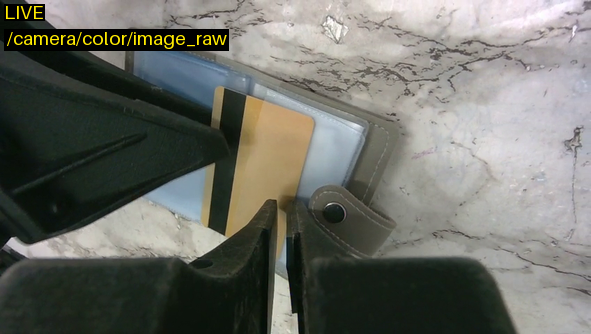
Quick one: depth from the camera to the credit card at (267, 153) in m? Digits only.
0.152

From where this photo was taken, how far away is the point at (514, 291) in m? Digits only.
0.131

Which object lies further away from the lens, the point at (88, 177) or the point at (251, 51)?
point at (251, 51)

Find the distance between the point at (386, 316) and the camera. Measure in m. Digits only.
0.030

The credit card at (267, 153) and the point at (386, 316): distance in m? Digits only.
0.126

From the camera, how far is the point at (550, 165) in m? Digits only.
0.111

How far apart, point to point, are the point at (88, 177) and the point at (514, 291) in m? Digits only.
0.187

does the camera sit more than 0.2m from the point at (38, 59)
No.

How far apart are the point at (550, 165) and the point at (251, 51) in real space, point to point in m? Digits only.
0.136

